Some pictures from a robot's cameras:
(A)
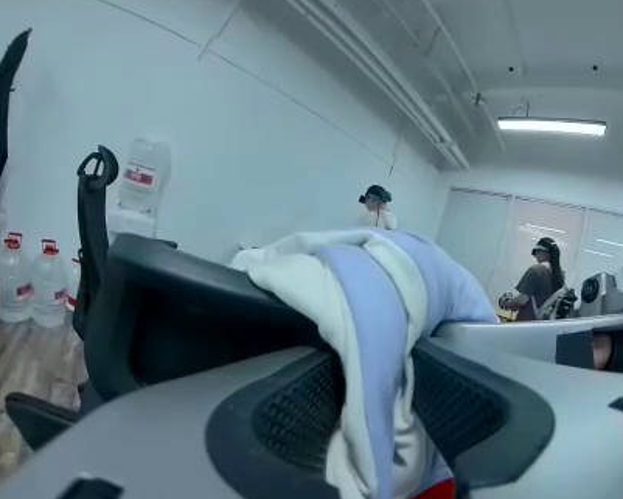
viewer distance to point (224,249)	194cm
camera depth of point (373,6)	166cm
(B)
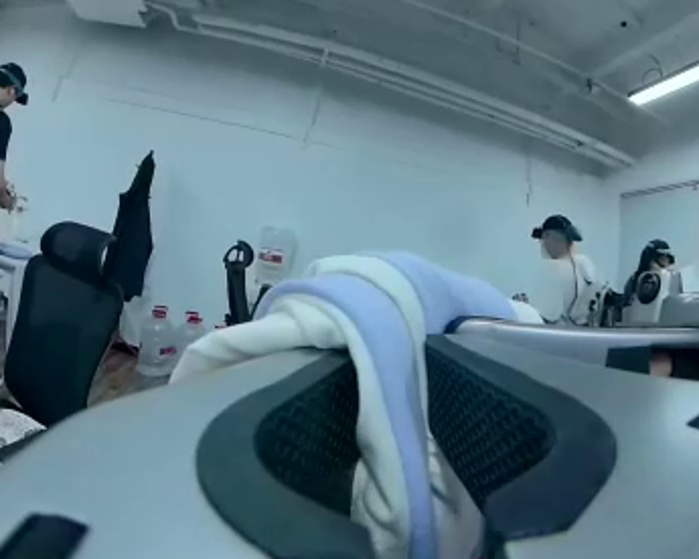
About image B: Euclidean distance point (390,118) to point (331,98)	57cm
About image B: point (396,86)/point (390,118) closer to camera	point (396,86)
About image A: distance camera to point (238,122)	167cm
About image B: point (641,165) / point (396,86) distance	294cm
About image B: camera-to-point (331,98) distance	236cm
